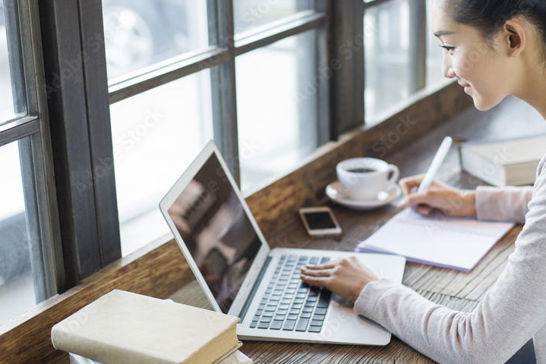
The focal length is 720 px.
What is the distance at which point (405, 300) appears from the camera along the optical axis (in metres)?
1.16

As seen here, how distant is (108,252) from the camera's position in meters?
1.24

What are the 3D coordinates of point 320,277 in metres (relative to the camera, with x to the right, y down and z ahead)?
(0.09, 0.17, 1.30)

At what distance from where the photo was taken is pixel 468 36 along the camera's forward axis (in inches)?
45.4

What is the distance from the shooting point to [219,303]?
1195 millimetres

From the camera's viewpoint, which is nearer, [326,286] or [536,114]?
[326,286]

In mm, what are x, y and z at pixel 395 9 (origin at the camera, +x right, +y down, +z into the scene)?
(367, -519, 2152)

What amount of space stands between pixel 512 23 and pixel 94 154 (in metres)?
0.69

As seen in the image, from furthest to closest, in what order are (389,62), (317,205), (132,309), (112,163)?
(389,62) > (317,205) > (112,163) > (132,309)

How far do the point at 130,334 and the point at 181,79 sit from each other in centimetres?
62

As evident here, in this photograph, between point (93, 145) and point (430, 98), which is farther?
point (430, 98)

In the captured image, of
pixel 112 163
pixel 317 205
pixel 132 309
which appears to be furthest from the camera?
pixel 317 205

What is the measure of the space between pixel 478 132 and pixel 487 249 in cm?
83

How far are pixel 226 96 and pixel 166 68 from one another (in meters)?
0.19

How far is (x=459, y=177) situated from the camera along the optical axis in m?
1.86

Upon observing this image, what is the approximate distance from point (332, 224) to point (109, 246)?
1.79 feet

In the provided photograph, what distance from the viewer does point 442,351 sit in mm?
1082

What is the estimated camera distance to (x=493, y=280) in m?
1.36

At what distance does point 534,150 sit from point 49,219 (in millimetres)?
1234

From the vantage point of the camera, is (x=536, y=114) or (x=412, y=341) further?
(x=536, y=114)

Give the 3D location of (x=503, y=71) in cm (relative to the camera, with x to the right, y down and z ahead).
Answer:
(37, -18, 116)

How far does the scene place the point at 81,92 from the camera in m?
1.13

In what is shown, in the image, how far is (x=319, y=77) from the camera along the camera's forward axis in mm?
1793
